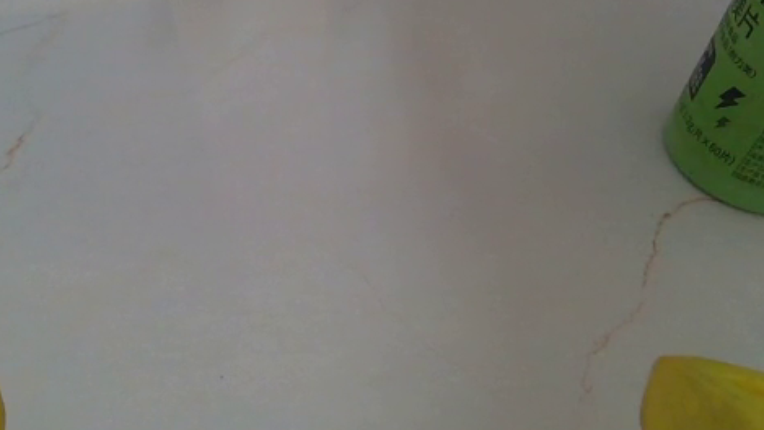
- How far ahead of the fingertips, in the direction they point, is the green bottle (m)?
- approx. 0.086m
- What left-right and up-down translation of the end effector aligns it with the green bottle, leaving depth alone (m)?
- 0.114m to the right / 0.005m up
